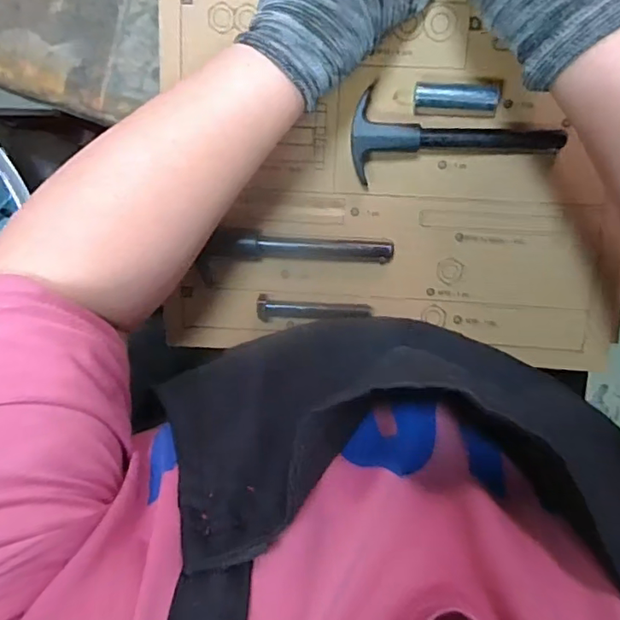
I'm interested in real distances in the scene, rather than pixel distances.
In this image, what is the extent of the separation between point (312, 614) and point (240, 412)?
0.296 ft

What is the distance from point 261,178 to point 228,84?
0.09 metres

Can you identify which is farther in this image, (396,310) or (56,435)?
(396,310)

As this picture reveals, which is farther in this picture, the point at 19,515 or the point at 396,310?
the point at 396,310

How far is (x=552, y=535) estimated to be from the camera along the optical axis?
0.697 ft

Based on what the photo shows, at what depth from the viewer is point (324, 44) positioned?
0.885 ft

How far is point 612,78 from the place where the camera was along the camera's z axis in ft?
0.81

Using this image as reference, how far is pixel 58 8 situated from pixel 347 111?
8.08 inches

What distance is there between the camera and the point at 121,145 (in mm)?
258

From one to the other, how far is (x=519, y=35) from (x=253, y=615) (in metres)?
0.28

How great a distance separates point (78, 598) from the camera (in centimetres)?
16.2

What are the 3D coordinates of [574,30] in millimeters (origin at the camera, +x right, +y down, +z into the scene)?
(122, -129, 245)

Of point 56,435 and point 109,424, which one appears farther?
point 109,424

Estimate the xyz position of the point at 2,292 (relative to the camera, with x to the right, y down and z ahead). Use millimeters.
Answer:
(-135, -8, 234)

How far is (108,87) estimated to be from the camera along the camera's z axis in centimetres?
35.4

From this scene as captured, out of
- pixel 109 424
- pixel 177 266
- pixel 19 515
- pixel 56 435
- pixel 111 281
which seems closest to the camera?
pixel 19 515

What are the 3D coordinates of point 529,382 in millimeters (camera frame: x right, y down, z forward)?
(130, 43, 315)

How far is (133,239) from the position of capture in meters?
0.25

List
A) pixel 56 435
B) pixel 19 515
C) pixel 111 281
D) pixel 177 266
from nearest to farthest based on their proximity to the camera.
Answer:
pixel 19 515
pixel 56 435
pixel 111 281
pixel 177 266

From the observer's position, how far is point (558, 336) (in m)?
0.35

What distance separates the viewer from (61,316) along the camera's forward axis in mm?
237

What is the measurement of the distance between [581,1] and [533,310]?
0.18 meters

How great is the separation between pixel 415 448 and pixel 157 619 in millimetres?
123
